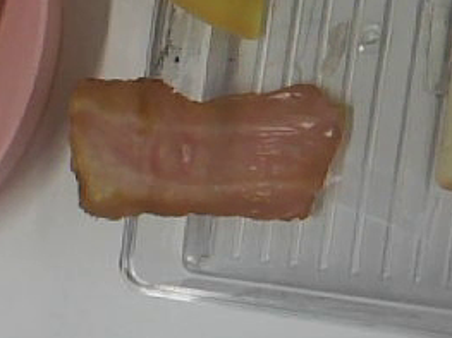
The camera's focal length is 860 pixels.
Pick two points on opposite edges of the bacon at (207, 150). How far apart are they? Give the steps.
Real size ≈ 4.3 cm
Endpoints: (206, 213), (208, 101)
Size in the image = √((208 − 206)² + (213 − 101)²) = 112 px
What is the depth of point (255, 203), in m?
0.308
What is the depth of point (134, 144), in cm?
27.4
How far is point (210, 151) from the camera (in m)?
0.310
